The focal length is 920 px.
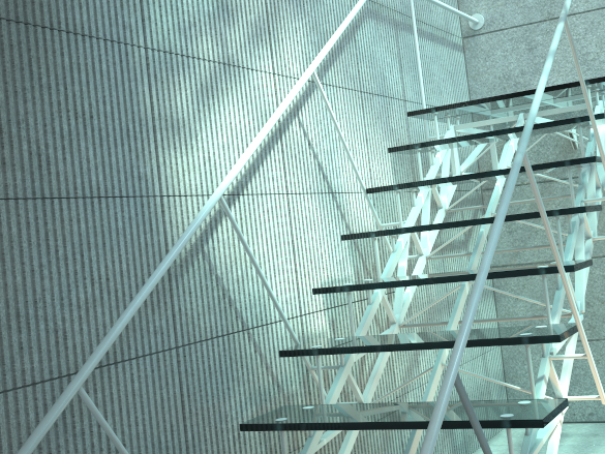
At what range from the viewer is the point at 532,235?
461 centimetres

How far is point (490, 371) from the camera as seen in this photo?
179 inches

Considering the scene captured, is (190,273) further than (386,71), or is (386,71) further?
(386,71)

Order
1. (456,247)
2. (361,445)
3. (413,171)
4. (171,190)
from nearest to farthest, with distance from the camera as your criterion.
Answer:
1. (171,190)
2. (361,445)
3. (413,171)
4. (456,247)

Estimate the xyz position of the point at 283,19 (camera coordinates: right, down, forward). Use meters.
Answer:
(-0.06, -0.72, 3.15)

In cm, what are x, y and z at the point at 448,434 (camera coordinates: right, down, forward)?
(63, 90, 400)

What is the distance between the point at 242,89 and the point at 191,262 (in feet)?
2.03

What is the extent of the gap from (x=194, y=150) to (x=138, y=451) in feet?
2.74

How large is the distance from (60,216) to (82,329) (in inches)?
10.5

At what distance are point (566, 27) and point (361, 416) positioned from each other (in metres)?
1.29

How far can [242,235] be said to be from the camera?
2611 millimetres

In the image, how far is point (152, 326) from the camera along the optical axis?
2.39 metres

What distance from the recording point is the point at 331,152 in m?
3.34

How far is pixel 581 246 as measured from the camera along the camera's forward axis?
295 centimetres

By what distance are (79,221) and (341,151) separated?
4.62 feet

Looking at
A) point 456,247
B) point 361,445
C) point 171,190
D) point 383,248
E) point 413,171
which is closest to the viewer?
point 171,190

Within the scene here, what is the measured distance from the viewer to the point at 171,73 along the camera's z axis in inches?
101

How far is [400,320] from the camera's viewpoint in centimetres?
318

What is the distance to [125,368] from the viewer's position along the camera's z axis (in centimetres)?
229

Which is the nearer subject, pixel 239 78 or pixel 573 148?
pixel 239 78

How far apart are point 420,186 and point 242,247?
0.77 m

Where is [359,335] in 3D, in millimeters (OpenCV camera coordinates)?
(180, 341, 2896)

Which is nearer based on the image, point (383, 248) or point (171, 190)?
point (171, 190)
